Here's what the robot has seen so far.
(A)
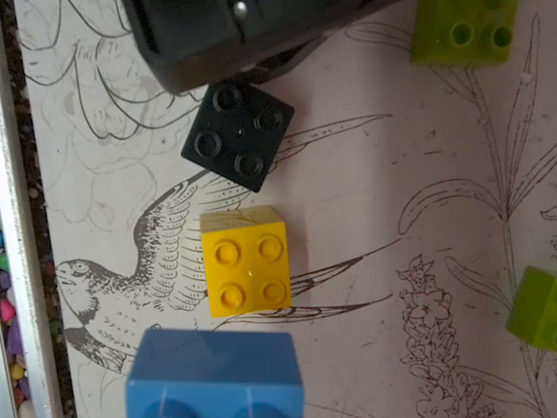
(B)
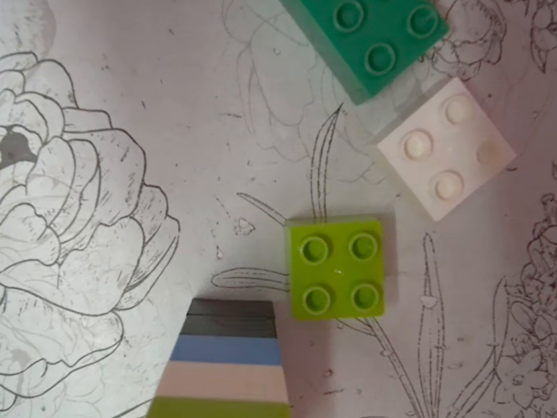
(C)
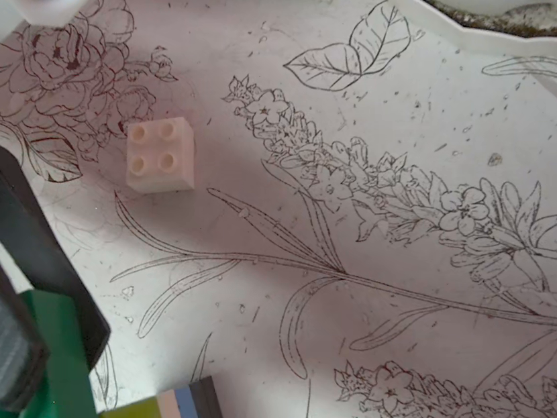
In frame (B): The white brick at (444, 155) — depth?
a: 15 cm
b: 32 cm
a: 15 cm
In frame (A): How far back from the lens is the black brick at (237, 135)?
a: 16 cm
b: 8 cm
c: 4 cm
a: 16 cm
